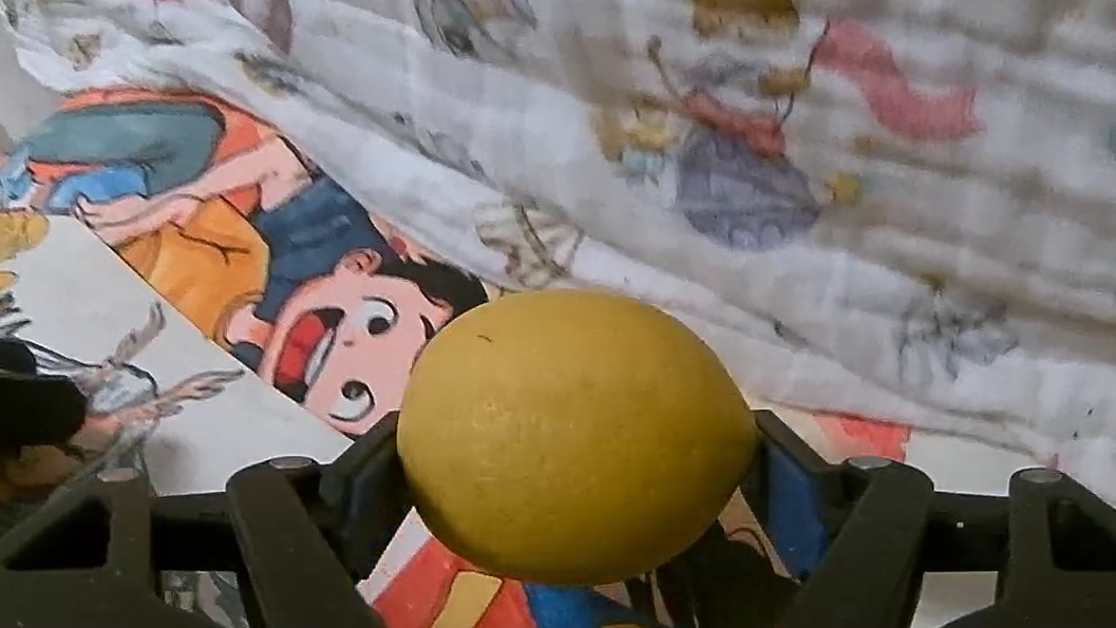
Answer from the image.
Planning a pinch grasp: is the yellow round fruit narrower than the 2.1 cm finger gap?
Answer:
no
